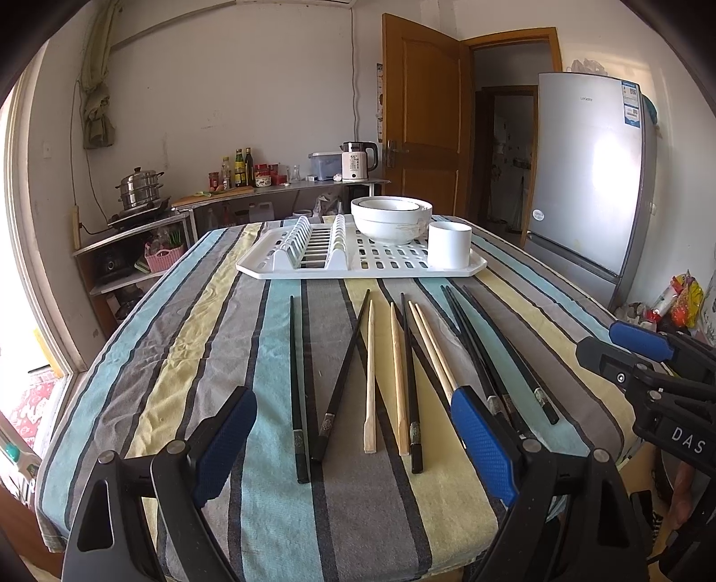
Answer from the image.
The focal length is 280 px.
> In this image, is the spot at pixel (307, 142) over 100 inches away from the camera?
No
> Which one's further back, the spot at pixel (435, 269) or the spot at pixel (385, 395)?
The spot at pixel (435, 269)
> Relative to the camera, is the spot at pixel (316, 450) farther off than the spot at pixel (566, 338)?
No
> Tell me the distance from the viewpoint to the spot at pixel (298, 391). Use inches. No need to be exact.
8 inches
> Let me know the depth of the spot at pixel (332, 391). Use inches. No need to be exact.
8 inches
